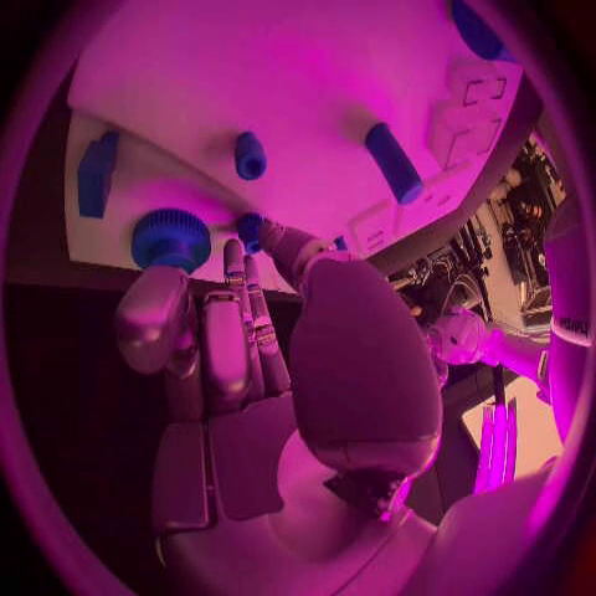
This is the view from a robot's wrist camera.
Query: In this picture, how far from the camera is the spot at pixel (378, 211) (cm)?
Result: 15.9 cm
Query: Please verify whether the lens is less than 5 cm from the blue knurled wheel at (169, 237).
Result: no
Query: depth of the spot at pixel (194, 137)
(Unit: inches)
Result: 2.0 in
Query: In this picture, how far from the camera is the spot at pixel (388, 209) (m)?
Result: 0.160 m
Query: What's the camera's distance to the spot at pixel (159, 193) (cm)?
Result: 7.1 cm
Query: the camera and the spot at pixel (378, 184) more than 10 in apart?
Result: no
